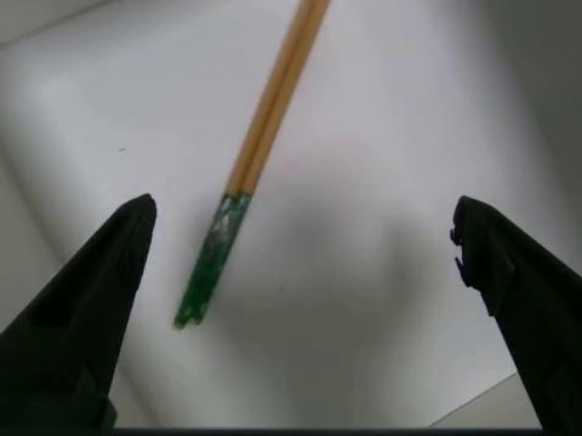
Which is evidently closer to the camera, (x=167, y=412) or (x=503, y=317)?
(x=503, y=317)

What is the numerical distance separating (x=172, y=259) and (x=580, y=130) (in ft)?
0.866

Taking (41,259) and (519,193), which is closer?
(41,259)

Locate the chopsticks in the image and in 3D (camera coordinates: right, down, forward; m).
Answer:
(257, 133), at (-0.019, -0.047, 0.217)

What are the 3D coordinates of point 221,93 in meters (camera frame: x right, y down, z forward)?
(-0.039, -0.068, 0.215)

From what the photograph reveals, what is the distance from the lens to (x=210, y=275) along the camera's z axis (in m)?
0.217

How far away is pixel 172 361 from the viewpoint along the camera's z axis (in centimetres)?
22.1

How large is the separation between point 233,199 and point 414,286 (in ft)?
0.397

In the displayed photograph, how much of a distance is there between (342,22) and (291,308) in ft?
0.548

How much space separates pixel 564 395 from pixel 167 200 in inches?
7.36

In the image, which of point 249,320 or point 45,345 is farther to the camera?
point 249,320

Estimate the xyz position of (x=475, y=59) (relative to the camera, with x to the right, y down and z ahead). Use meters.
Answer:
(0.111, -0.096, 0.239)

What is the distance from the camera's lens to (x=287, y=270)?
0.748 ft

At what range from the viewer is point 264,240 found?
0.225 meters

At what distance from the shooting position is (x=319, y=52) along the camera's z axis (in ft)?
0.733

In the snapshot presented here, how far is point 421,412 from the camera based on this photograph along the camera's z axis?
0.246 m

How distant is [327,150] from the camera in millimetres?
228

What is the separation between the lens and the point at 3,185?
187 millimetres
